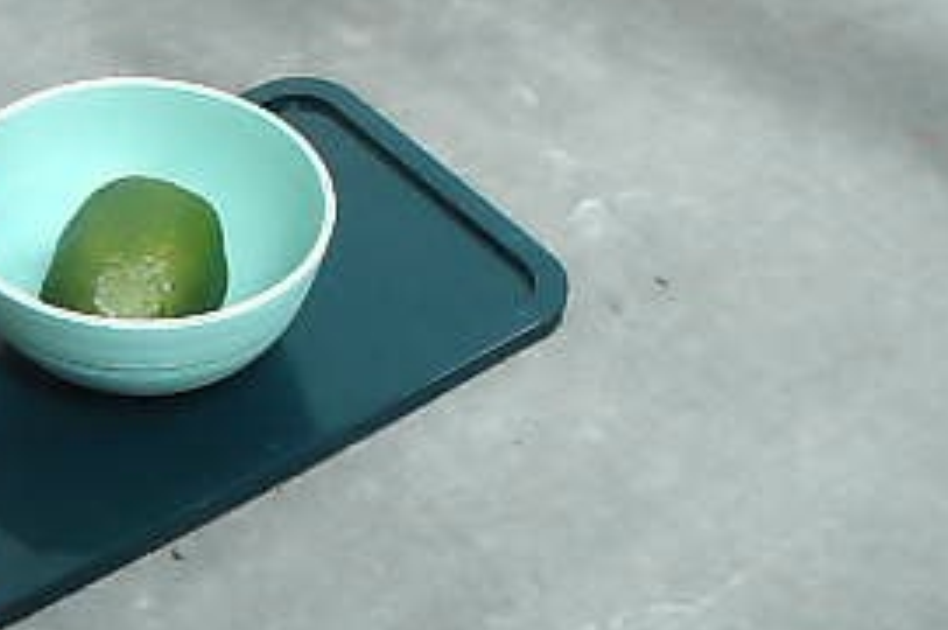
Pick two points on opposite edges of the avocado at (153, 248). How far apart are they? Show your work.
Physical span ≈ 5.3 cm
Opposite edges: (57, 242), (224, 253)
Span in the image = √((224 − 57)² + (253 − 242)²) = 167 px
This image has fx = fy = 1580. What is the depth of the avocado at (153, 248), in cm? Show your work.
Depth = focal length × physical span / span in the image = 1580 × 5.3 / 167 = 50.1 cm
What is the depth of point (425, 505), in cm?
49.9
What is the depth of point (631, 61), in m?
0.68
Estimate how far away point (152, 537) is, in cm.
47.5
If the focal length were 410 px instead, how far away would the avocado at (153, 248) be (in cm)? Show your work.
Depth = focal length × physical span / span in the image = 410 × 5.3 / 167 = 13.0 cm
